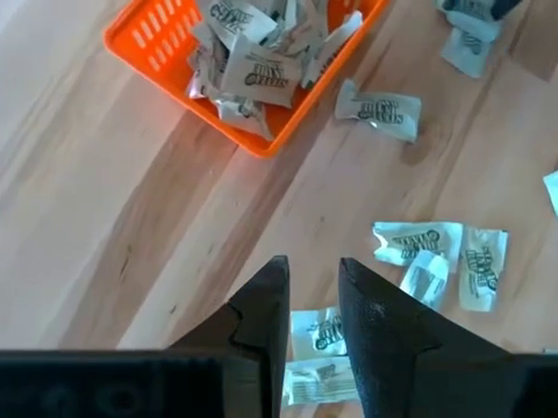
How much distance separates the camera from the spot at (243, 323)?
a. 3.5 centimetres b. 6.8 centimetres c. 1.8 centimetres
b
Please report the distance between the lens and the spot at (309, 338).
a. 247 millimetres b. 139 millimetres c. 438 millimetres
a
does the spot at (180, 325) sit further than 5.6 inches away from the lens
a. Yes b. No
a
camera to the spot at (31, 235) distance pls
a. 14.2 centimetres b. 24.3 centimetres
b
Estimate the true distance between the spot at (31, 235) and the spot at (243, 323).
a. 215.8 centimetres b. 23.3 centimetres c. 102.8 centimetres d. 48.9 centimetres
b
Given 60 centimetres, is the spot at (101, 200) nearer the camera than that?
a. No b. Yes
b
